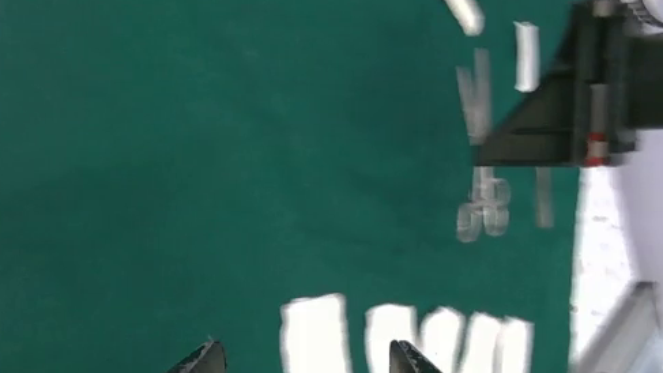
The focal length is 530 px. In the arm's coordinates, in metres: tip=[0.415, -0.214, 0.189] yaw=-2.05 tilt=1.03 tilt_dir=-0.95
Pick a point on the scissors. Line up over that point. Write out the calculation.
Scissors: at (486, 210)
Going straight down, the gripper lands at: (122, 312)
Offset right in the image ≈ 0.336 m
Offset up in the image ≈ 0.083 m
Image right, in the arm's axes = (cos(yaw), sin(yaw)) = (cos(-2.05), sin(-2.05)) = (-0.461, -0.887)
Image up, in the arm's axes = (-sin(yaw), cos(yaw)) = (0.887, -0.461)
Move = offset right * image right + offset up * image up = 0.336 * (-0.461, -0.887) + 0.083 * (0.887, -0.461) = (-0.081, -0.336) m
New position = tip + move = (0.415, -0.214) + (-0.081, -0.336) = (0.334, -0.550) m
Length of the move = sqrt((-0.081)^2 + (-0.336)^2) = 0.346 m
Lined up already (within 0.02 m)? 0.346 >= 0.02, so no
